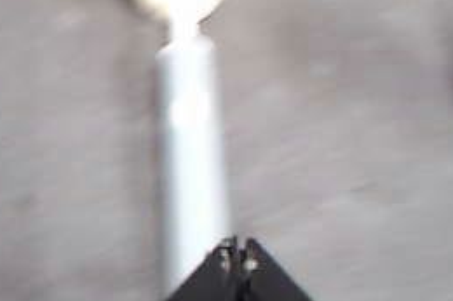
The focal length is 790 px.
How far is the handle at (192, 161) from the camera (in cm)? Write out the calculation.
Actual span: about 2.5 cm
Edges: (162, 163), (223, 161)
Apparent span = sqrt((223 - 162)^2 + (163 - 161)^2) = 61 px
Distance from the camera = focal length * actual span / apparent span = 790 * 2.5 / 61 = 32.4 cm
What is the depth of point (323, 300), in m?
0.299
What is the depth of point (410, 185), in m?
0.358
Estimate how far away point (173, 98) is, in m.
0.334
